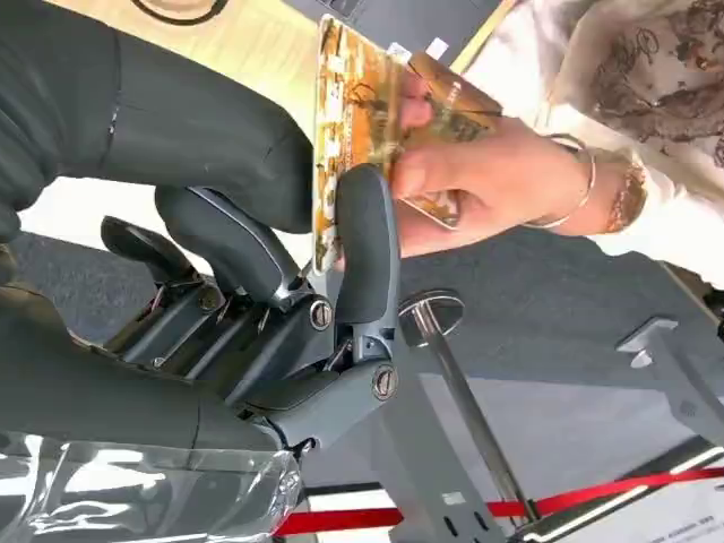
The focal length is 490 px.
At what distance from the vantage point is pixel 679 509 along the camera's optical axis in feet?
18.181

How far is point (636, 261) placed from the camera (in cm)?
236.0

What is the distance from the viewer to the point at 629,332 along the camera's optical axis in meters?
2.933

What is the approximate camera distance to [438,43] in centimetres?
41.8

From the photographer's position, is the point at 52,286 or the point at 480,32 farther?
the point at 52,286

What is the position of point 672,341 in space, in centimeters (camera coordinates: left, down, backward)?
(-195.4, 43.9, -309.4)

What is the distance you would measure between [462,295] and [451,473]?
102.4 centimetres

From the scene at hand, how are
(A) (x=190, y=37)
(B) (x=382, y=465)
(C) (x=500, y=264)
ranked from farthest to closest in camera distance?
1. (C) (x=500, y=264)
2. (B) (x=382, y=465)
3. (A) (x=190, y=37)

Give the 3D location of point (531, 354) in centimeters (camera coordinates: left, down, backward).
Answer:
(-94.8, 46.8, -275.8)

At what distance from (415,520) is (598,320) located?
6.483 feet

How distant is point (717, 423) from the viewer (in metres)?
2.605

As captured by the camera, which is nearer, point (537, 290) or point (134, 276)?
point (134, 276)

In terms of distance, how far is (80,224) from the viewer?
0.442 m

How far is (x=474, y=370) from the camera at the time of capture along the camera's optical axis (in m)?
2.694

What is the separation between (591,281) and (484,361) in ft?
2.248

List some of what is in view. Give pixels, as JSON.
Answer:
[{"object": "card", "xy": [352, 136]}]

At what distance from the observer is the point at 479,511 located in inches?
46.12

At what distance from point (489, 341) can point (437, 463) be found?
1363 millimetres
